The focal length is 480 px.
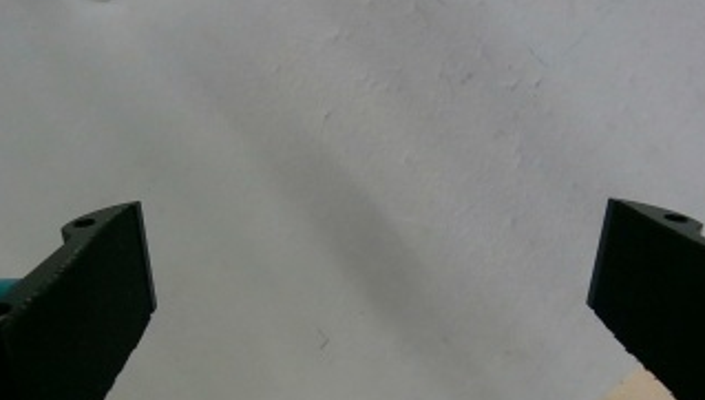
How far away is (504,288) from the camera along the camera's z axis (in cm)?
21.0

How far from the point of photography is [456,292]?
0.209 m

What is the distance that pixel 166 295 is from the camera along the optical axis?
0.204m

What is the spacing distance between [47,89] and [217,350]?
13.5cm

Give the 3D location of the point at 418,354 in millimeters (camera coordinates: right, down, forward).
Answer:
(29, 68, 209)

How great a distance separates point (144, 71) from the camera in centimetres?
20.2

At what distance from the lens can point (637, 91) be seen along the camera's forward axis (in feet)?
0.693

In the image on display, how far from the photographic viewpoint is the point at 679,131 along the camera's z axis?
0.212 m

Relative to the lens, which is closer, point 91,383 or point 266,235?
point 91,383

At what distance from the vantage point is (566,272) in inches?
8.32

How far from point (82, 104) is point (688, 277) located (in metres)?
0.215

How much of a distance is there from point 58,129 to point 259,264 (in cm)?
10.5

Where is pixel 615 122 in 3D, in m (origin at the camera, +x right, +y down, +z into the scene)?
(0.111, -0.032, 0.211)

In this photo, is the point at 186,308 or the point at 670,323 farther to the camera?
the point at 186,308

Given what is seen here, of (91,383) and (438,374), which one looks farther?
(438,374)

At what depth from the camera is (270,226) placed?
0.673 ft

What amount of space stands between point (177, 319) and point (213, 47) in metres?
0.118

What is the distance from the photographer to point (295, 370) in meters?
0.207

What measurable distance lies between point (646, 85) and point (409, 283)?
0.130m

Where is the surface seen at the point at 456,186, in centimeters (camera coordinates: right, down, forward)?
(4.4, -0.5, 20.9)

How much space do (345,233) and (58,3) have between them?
15.7 centimetres
